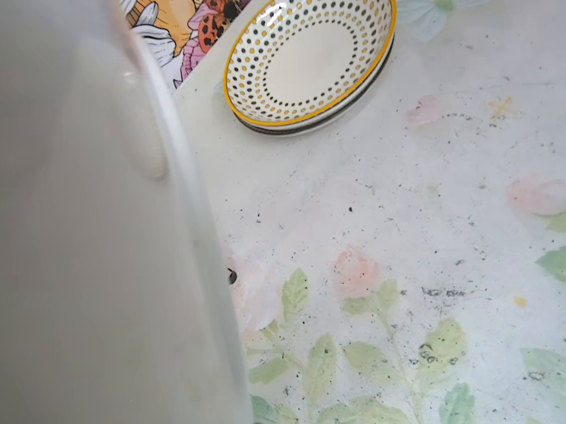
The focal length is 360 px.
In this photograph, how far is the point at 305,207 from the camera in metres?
0.42

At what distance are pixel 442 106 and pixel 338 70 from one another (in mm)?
116

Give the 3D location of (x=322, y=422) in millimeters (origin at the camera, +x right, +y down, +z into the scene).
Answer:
(33, 175, 320)

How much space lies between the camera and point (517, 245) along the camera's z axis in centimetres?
33.1

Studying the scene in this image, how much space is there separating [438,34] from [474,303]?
28.6 centimetres

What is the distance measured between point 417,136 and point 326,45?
15.6cm

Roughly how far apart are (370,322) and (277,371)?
9.9cm

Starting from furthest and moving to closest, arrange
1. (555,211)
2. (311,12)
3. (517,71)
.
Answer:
(311,12) > (517,71) > (555,211)

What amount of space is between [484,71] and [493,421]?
0.30 meters

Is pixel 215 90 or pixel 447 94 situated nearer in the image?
pixel 447 94

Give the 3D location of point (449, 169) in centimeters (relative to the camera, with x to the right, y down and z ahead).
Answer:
(15.4, -3.6, 37.9)

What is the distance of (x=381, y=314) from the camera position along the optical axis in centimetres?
34.2

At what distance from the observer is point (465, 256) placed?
340mm

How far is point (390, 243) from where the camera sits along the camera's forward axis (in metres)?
0.37

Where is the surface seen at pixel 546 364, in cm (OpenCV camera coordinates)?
(18.9, 10.6, 29.1)

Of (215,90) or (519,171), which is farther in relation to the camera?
(215,90)

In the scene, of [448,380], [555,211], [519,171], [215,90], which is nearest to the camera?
[448,380]

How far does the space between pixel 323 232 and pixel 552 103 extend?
225mm

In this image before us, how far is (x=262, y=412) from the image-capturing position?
1.111ft

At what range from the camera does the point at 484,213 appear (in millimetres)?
351

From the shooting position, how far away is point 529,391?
287 millimetres

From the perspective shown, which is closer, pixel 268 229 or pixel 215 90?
pixel 268 229

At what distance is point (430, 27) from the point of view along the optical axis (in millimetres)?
461
